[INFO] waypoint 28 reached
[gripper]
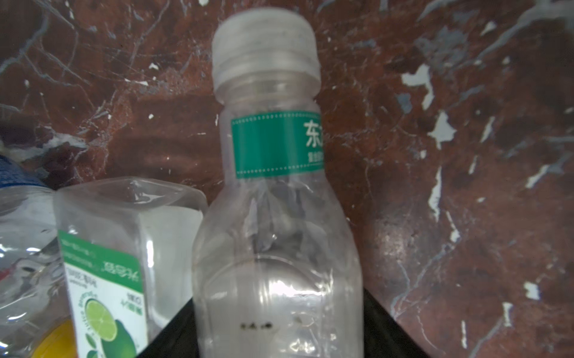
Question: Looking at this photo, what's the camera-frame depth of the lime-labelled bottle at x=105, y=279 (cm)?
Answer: Estimated at 9.2 cm.

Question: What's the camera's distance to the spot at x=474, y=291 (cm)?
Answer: The camera is 9.8 cm from the spot at x=474, y=291.

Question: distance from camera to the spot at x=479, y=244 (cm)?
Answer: 9.3 cm from the camera.

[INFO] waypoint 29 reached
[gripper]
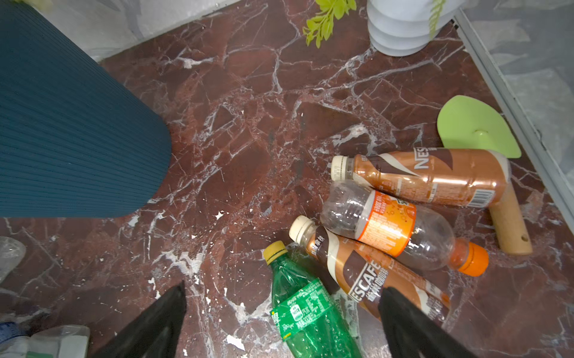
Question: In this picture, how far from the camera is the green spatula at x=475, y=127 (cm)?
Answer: The depth is 25.2 cm.

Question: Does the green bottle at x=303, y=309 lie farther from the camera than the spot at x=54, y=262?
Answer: no

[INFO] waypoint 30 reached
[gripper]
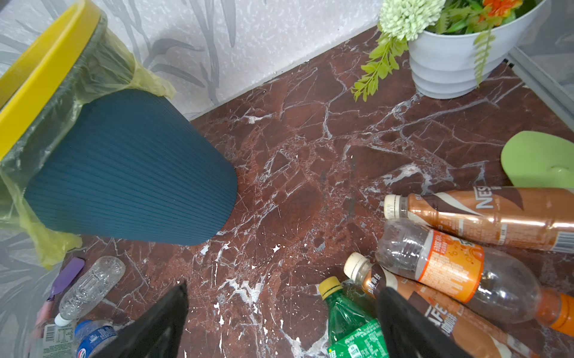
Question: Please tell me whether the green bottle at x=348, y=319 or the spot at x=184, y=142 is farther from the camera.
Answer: It would be the spot at x=184, y=142.

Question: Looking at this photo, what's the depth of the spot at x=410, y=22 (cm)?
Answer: Roughly 22.5 cm.

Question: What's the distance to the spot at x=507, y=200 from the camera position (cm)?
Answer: 19.9 cm, roughly.

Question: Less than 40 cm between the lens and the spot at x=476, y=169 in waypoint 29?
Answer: yes

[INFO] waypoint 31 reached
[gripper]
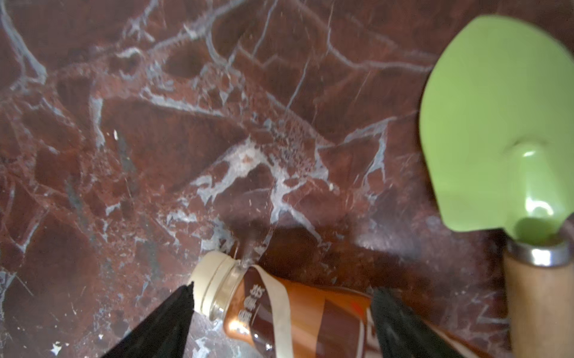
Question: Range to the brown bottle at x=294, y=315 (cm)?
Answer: 10.1 cm.

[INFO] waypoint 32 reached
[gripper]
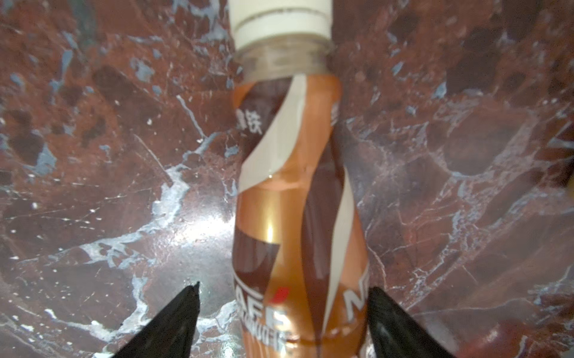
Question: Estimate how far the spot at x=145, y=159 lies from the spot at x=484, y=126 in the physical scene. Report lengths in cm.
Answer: It's about 16.9 cm.

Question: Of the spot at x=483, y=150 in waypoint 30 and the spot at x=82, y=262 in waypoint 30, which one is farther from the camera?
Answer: It would be the spot at x=82, y=262 in waypoint 30.

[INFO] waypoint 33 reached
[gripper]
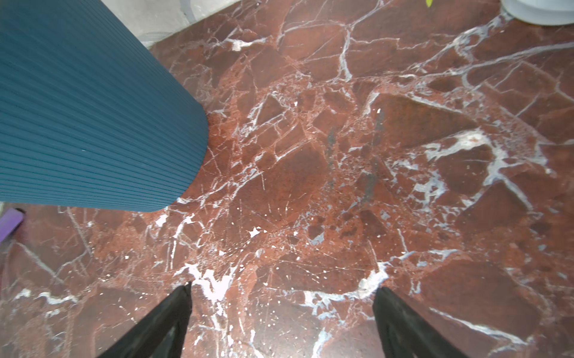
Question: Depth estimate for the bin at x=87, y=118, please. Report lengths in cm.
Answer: Estimated at 16.9 cm.

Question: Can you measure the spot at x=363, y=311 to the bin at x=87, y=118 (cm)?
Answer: Somewhere around 28.9 cm.

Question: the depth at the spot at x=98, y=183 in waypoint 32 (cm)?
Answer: Somewhere near 10.6 cm.

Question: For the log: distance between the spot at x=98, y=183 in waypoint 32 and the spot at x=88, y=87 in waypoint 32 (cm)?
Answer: roughly 4.6 cm

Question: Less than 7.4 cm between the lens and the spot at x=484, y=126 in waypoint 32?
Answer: no

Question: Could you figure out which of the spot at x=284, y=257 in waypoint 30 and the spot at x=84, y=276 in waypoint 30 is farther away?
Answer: I think the spot at x=84, y=276 in waypoint 30.

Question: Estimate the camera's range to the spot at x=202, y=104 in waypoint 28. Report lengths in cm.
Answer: Around 11.0 cm.

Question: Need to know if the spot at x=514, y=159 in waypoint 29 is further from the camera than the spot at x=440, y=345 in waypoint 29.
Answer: yes

